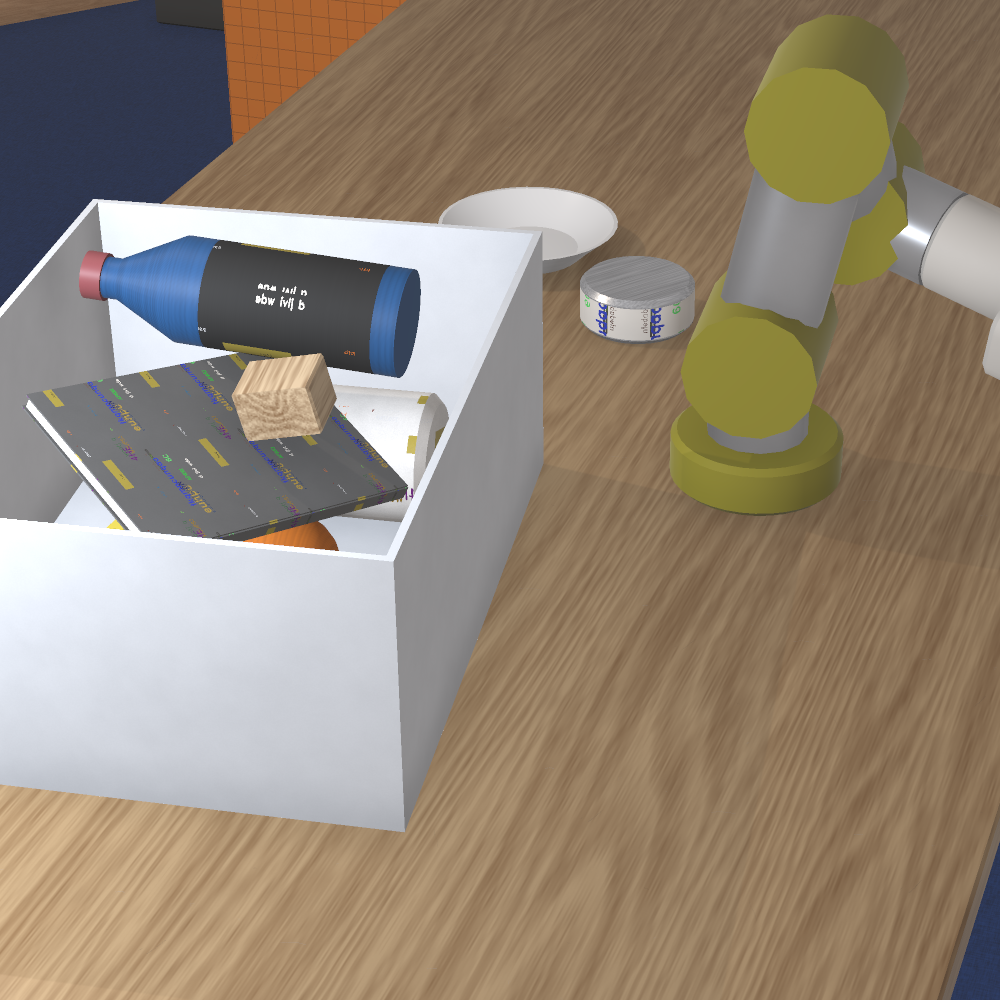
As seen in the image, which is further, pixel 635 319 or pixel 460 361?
pixel 635 319

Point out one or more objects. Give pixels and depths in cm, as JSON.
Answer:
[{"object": "plate", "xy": [544, 211], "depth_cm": 195.2}, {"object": "block", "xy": [284, 397], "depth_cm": 140.8}]

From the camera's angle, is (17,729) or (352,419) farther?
(352,419)

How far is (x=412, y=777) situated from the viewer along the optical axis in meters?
1.296

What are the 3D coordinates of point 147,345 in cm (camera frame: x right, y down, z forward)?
(-23.8, -10.4, 163.6)

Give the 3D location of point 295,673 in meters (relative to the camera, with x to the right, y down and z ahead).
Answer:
(-0.105, 0.089, 1.250)

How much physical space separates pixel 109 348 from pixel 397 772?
487mm

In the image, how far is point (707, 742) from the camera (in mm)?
1355

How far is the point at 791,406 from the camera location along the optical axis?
1523mm

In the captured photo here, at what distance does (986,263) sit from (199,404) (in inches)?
19.67

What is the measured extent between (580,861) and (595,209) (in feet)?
2.584

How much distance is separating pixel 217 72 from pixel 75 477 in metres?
2.460

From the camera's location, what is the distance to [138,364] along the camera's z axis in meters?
1.645

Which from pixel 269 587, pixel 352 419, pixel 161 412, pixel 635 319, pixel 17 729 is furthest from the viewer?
pixel 635 319

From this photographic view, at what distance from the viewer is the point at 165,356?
1637mm

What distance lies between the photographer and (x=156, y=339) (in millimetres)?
1632

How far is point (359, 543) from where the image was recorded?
5.039 feet

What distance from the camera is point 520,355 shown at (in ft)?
4.930
